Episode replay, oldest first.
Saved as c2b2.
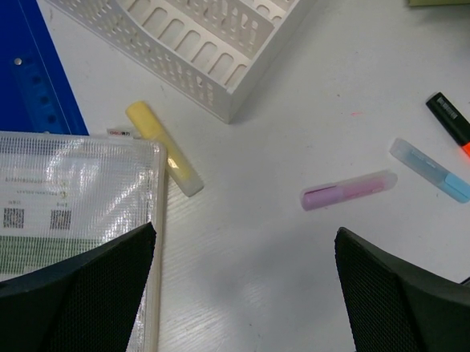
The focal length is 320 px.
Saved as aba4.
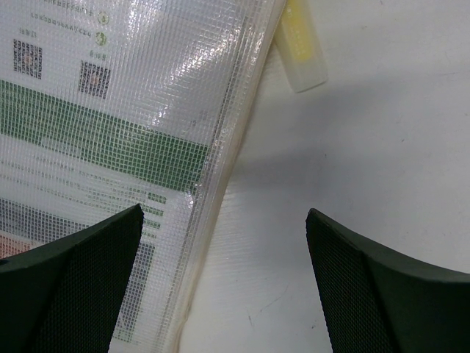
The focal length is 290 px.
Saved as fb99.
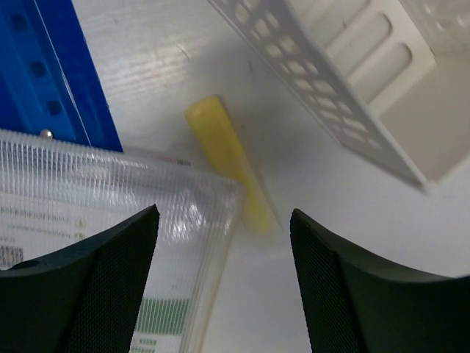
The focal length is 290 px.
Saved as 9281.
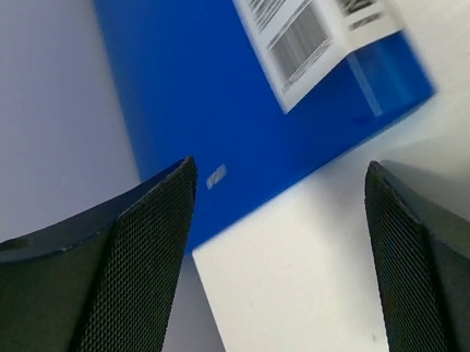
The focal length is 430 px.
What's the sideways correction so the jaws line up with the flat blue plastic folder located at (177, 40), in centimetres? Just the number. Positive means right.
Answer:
-6.4
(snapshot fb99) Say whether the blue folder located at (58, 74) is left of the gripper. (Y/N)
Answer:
Y.
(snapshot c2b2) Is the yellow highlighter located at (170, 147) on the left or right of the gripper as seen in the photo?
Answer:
left
